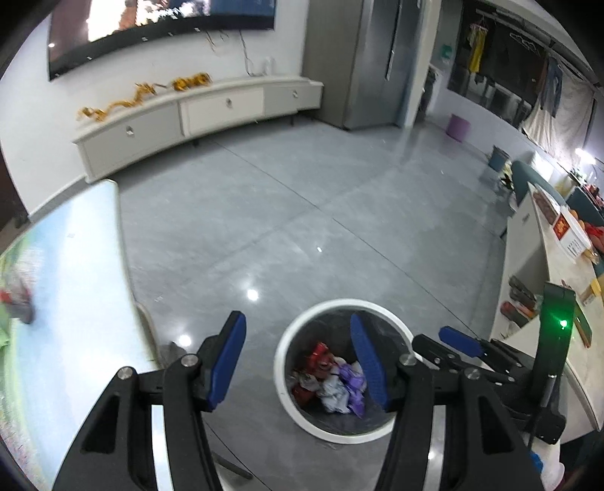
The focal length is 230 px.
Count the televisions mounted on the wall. There is one television on the wall.
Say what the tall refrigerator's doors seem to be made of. They seem to be made of grey metal, such as stainless steel.
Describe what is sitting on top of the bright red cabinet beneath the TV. The cabinet beneath the TV is not red but white and grey, and a yellow-orange robotic-looking object lies on top of it.
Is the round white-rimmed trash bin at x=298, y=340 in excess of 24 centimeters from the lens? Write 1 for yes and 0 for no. 1
